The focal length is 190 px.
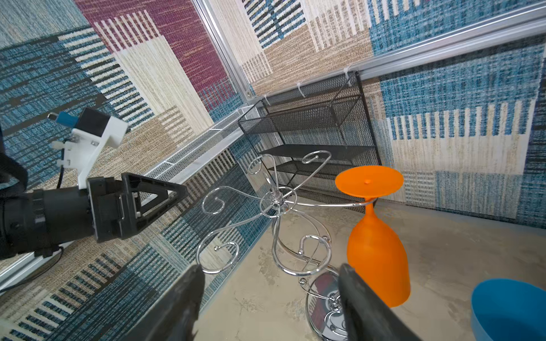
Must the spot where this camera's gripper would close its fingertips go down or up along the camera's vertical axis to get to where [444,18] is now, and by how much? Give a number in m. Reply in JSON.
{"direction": "up", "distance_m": 0.277}

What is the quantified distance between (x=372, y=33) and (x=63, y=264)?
0.803m

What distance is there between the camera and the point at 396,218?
1.727 feet

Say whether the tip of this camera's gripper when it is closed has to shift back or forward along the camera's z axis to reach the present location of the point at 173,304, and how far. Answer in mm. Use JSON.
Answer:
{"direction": "back", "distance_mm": 26}

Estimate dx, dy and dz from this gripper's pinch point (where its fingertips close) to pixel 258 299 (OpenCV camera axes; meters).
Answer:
(-0.031, 0.287, 0.434)

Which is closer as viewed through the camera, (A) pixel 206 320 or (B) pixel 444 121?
(B) pixel 444 121

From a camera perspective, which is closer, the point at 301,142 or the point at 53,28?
the point at 53,28

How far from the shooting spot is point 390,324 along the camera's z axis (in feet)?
0.200

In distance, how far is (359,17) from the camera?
37.3cm

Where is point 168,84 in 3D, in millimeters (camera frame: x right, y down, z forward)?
(-289, -223, 547)

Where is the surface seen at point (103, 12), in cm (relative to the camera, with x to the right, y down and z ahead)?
(-38.8, -34.2, 44.7)

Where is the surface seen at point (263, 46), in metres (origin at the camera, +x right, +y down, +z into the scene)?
(-0.020, -0.325, 0.548)

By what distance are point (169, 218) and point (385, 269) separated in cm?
54.9

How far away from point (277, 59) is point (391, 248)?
50.4 cm

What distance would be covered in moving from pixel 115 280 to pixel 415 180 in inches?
32.20

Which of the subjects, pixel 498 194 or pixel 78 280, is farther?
pixel 78 280

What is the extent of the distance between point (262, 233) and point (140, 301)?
0.398m

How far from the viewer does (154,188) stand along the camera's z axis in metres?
0.234

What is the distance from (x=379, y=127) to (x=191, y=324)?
0.538 metres

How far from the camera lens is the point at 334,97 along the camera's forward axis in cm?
45.6

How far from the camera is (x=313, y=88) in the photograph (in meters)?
0.480

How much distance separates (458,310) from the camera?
342 mm

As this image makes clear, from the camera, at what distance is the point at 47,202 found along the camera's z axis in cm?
18.9

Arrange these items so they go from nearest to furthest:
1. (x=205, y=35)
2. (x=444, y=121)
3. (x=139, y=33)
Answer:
(x=444, y=121) < (x=139, y=33) < (x=205, y=35)

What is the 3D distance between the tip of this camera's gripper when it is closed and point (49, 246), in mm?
241

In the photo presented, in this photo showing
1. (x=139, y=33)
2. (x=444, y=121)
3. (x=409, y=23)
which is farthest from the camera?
(x=139, y=33)

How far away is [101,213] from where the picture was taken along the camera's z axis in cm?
19.9
